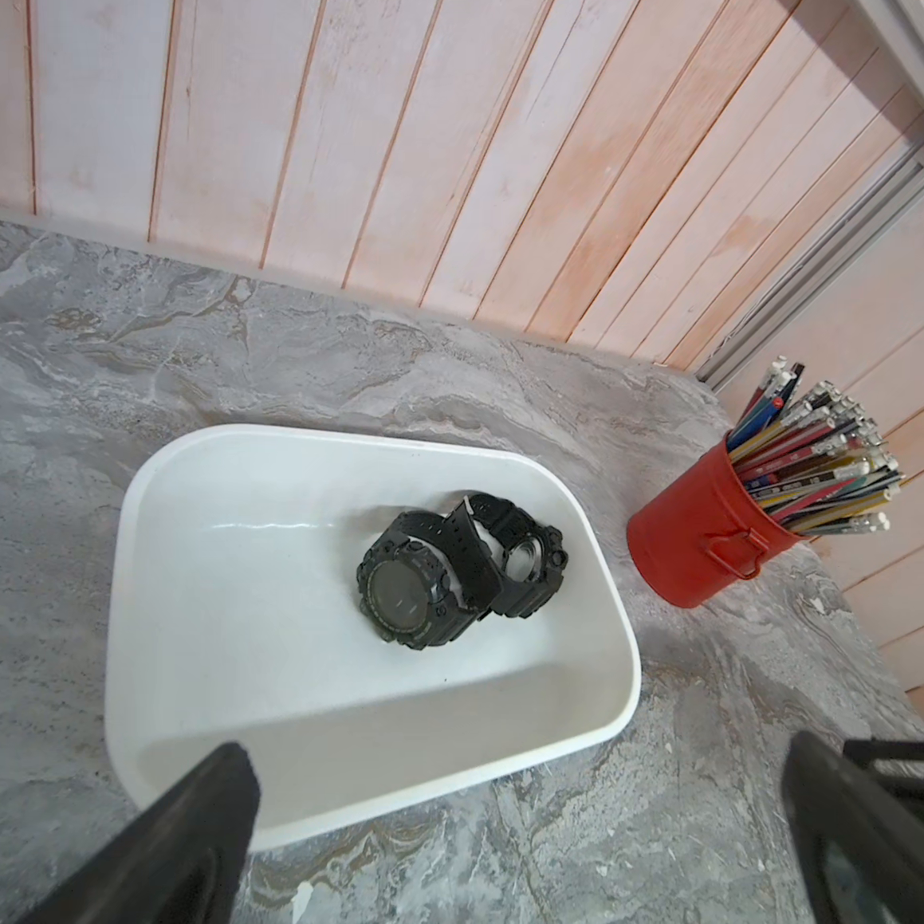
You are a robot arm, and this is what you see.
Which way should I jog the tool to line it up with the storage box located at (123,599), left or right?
left
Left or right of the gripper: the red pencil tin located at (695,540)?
right
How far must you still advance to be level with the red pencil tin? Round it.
27 cm
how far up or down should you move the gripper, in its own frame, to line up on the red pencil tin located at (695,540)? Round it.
15 cm down
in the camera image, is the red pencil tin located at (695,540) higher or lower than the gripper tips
higher
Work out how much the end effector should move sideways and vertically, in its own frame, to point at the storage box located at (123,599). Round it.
14 cm left, 4 cm down
